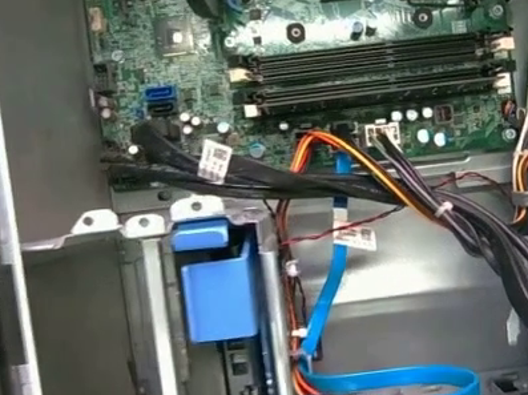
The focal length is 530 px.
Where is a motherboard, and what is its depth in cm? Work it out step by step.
Pixel: (257, 19)
Edges: (89, 29), (510, 29)
Size in the image = 510 - 89 = 421 px
Physical size ≈ 24.5 cm
Distance = focal length * physical size / size in the image = 530 * 24.5 / 421 = 30.8 cm
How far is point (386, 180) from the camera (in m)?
0.26
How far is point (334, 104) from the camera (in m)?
0.30
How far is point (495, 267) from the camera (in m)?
0.24
